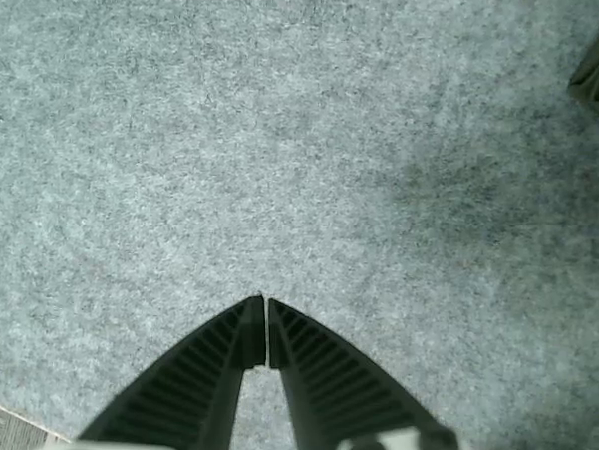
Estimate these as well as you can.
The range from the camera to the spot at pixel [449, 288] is 19 centimeters.
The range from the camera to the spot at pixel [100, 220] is 20 centimeters.
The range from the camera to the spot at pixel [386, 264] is 19 centimeters.
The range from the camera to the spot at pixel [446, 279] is 19 centimeters.
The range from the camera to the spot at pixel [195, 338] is 11 centimeters.
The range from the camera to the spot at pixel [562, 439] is 21 centimeters.
